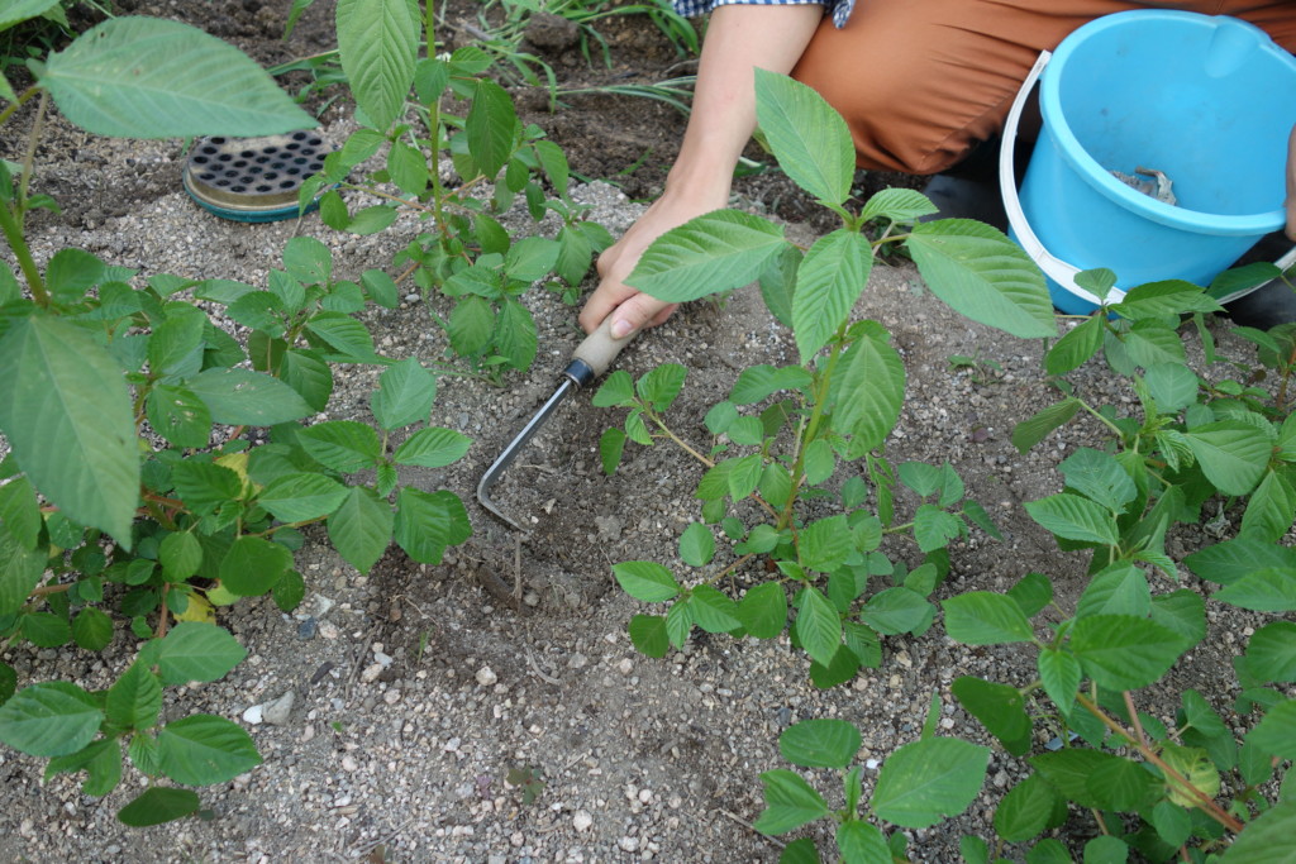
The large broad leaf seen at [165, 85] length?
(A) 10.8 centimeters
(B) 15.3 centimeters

B

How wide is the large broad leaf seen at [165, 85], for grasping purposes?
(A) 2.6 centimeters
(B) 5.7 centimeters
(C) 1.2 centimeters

B

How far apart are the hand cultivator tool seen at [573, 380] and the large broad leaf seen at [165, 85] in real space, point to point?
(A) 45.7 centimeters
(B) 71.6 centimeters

A

